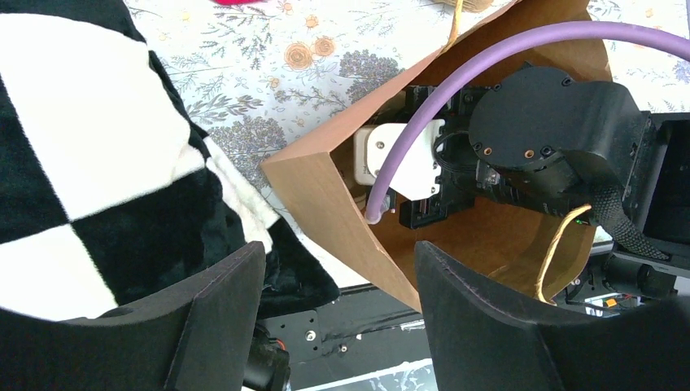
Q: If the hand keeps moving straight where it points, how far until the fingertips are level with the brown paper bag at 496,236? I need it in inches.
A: 3.5
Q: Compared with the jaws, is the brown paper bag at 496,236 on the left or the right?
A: right
